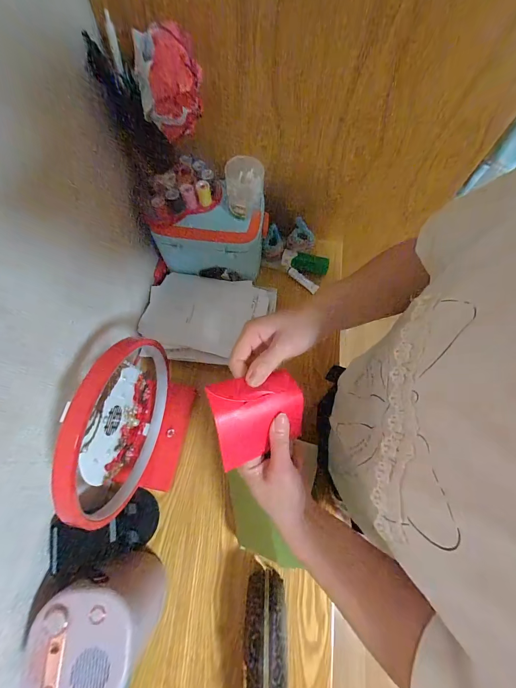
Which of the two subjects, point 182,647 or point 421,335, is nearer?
point 421,335

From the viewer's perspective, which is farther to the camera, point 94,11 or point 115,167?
point 115,167

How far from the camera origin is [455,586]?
196mm

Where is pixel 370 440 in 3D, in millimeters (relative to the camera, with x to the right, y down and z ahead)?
(119, 102, 314)

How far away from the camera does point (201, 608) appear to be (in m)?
0.479

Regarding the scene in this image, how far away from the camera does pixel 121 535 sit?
1.425 feet

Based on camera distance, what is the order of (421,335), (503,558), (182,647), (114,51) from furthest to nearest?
(182,647) > (114,51) > (421,335) > (503,558)

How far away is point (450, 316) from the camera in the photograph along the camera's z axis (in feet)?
0.823

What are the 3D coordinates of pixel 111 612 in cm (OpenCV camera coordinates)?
(-17.0, 31.2, 34.4)

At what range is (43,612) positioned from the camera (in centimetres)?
33.8

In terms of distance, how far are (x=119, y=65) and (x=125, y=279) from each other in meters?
0.368

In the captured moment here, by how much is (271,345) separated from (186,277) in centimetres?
39.3

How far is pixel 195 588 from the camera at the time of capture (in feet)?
1.608

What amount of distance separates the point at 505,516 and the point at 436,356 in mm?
118

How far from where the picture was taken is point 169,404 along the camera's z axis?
1.765 ft

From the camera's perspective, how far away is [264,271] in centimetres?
67.1

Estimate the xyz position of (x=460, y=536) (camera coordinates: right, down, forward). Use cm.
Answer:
(13.3, 12.6, 19.3)

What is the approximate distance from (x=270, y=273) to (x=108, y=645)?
0.636m

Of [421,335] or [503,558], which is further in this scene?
[421,335]

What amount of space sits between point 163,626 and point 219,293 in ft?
1.895

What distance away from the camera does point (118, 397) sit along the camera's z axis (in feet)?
1.309

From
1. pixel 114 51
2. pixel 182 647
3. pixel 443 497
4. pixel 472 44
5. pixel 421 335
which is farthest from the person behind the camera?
pixel 182 647

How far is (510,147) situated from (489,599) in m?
0.606
